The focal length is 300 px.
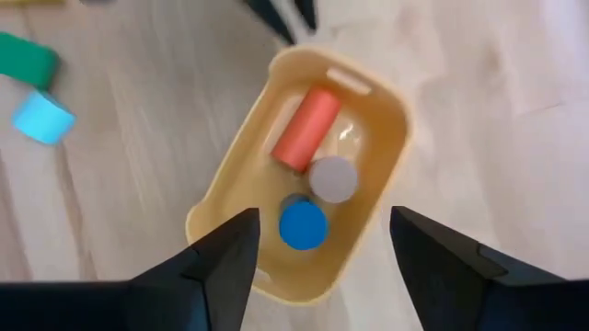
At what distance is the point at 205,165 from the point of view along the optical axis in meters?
0.243

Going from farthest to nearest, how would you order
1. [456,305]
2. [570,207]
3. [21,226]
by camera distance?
[570,207], [21,226], [456,305]

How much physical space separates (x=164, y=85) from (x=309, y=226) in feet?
0.546

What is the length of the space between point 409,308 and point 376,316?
0.028 m

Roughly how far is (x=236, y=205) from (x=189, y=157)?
55 millimetres

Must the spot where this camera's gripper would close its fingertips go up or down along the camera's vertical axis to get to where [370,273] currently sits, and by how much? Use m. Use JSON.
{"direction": "down", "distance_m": 0.071}

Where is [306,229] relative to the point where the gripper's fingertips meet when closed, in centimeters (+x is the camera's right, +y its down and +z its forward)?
(-0.4, 2.0, 7.4)

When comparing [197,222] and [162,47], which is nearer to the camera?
[197,222]

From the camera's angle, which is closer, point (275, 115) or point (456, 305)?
point (456, 305)

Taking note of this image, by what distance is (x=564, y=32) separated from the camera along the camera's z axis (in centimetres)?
26.1

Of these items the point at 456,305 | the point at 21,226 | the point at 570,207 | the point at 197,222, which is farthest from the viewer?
the point at 570,207

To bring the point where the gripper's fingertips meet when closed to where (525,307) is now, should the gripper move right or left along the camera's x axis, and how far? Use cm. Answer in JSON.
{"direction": "right", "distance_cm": 2.8}

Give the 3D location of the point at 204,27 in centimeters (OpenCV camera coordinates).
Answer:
(-7.6, -11.5, 24.5)

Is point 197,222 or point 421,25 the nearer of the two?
point 197,222

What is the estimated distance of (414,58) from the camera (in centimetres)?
25.4

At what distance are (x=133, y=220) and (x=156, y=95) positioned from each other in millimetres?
103

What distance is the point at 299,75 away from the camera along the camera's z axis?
218 millimetres

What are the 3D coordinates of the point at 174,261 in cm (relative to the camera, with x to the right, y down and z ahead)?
(-2.7, 2.1, 6.7)

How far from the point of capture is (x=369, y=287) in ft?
0.810

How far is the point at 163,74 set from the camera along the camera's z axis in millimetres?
243

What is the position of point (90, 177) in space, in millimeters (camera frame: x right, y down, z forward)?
(-166, 9, 238)

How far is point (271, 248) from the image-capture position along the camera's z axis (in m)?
0.241

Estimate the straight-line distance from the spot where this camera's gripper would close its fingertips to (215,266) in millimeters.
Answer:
52

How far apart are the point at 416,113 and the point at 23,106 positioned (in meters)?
0.307

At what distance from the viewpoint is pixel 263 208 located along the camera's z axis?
24.2cm

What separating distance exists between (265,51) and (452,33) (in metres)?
0.162

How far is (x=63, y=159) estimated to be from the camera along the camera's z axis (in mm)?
237
